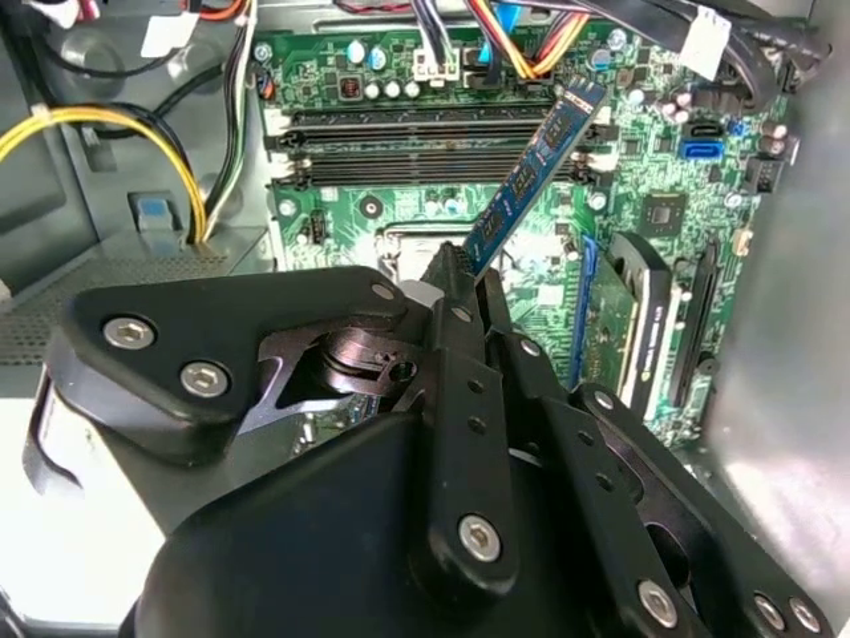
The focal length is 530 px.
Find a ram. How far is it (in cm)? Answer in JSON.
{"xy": [538, 164], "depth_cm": 15.1}
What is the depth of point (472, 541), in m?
0.065
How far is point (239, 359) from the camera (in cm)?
7.9
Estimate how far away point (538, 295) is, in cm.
29.0
